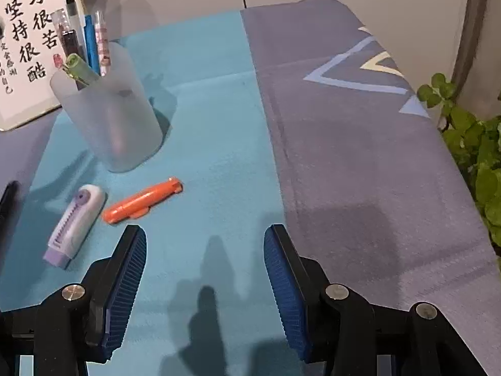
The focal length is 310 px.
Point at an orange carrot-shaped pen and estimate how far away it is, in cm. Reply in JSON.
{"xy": [137, 206], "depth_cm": 24.1}
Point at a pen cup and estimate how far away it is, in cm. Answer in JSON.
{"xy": [111, 112], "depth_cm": 23.8}
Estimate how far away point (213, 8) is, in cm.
62.1
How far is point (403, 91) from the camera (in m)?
0.261
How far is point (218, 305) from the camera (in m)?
0.180
